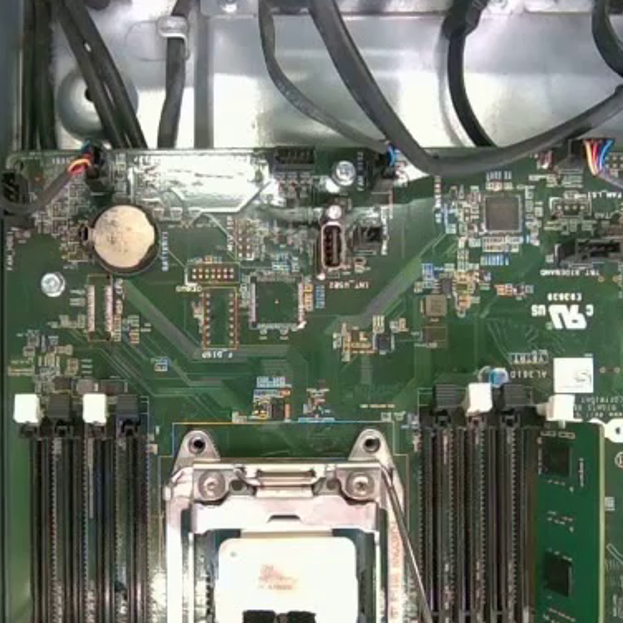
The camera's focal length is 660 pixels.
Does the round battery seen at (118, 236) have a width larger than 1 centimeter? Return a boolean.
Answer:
True
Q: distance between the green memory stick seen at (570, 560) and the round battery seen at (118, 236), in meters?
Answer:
0.167 meters
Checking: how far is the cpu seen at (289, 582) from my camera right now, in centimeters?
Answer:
20.3 centimeters
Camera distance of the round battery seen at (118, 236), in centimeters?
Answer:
20.8 centimeters
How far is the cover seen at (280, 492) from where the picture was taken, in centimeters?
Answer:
20.5 centimeters
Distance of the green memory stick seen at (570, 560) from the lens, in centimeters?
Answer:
18.8 centimeters
